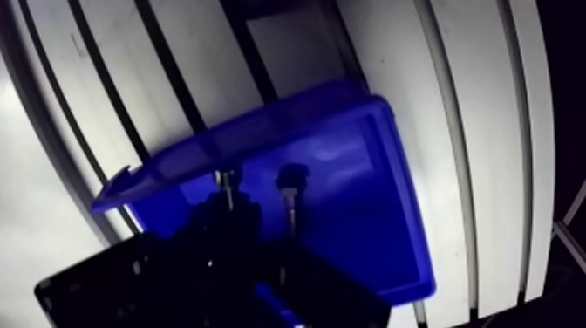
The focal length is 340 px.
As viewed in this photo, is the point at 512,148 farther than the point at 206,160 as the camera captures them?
Yes

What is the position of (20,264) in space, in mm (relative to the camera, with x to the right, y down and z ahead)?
(-328, 112, 298)

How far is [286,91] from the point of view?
7.33 inches

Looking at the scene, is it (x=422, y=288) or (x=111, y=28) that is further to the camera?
(x=111, y=28)

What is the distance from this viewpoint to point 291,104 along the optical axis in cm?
16.2

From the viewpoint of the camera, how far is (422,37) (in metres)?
0.162

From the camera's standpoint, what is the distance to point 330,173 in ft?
0.671

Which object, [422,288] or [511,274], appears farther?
[511,274]

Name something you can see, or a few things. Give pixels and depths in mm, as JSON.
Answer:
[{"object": "small bolt", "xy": [292, 194], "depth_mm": 195}]

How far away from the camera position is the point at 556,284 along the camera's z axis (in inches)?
50.55

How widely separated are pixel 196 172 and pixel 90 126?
0.139 meters

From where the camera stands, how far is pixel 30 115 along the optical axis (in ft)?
0.660

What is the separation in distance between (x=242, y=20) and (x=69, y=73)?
134 millimetres

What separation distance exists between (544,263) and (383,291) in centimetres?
18.6

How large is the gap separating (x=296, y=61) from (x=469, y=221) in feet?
0.545

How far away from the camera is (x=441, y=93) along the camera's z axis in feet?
0.576

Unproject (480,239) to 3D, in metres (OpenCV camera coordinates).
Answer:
(0.141, 0.049, 0.215)

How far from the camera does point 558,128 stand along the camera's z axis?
0.986m
